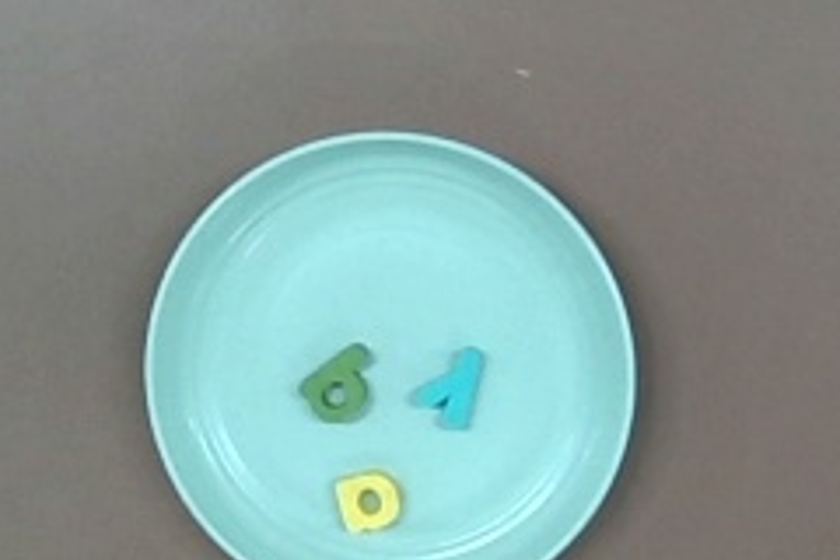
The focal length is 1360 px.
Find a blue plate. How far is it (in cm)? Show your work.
Location: (393, 362)
Opposite edges: (148, 374), (631, 374)
Size in pixels = 631 - 148 = 483 px
Physical size ≈ 19.7 cm
Depth = focal length · physical size / size in pixels = 1360 · 19.7 / 483 = 55.5 cm
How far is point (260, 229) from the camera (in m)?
0.553
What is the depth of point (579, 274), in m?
0.546
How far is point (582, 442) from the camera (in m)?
0.561
